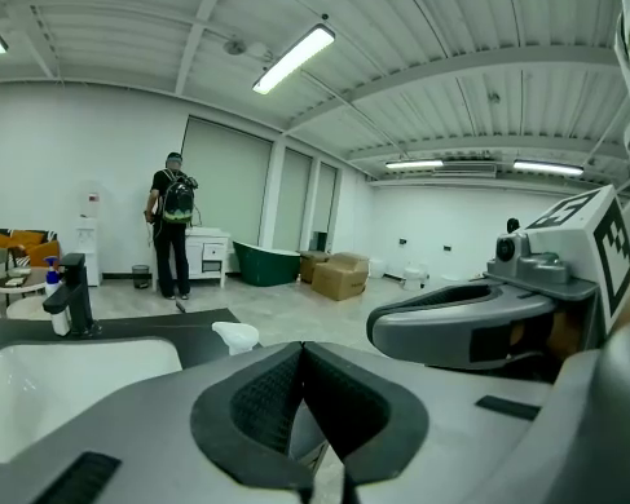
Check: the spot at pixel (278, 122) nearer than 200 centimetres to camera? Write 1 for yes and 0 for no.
0

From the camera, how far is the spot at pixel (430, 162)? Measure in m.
3.568 metres

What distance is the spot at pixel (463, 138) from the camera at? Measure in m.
2.893 metres

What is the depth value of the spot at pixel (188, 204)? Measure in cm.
189.9 centimetres

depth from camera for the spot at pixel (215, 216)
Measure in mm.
3155 millimetres

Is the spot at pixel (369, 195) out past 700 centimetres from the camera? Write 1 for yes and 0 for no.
0

